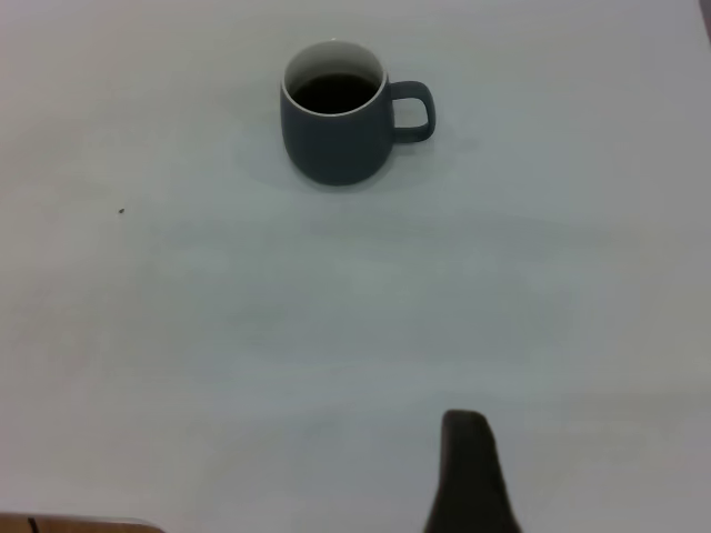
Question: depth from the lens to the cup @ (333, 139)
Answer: The depth is 52.2 cm.

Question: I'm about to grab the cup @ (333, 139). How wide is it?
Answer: roughly 10.1 cm

